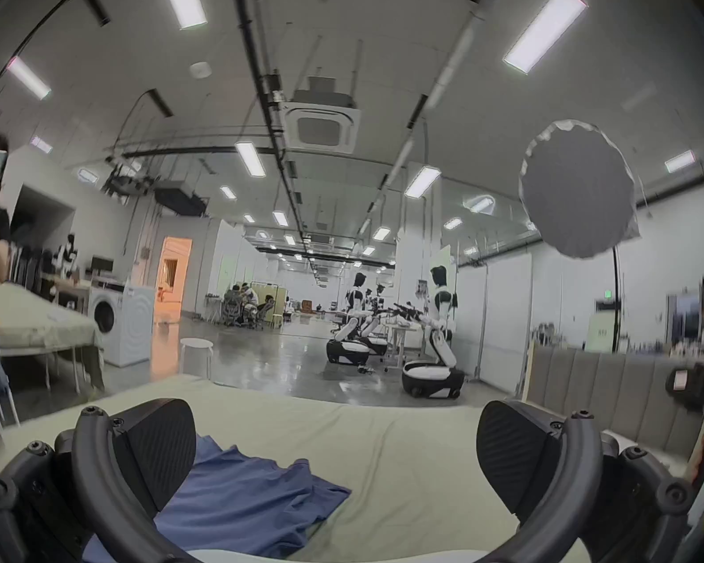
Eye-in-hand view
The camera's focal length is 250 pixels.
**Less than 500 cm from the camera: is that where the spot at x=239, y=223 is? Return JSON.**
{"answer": false}

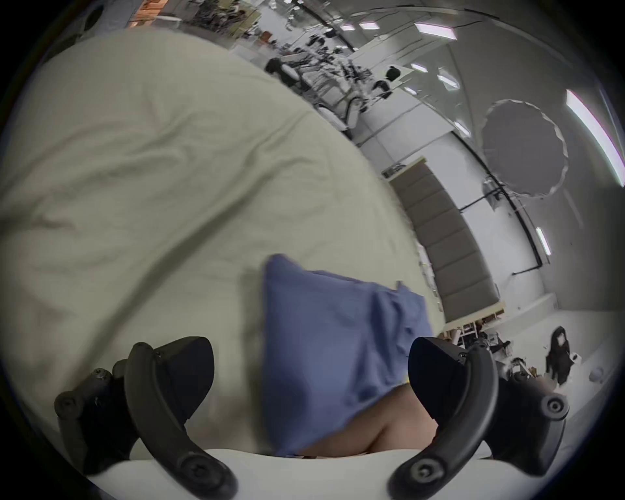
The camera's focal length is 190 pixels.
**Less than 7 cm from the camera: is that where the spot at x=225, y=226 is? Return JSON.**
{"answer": false}

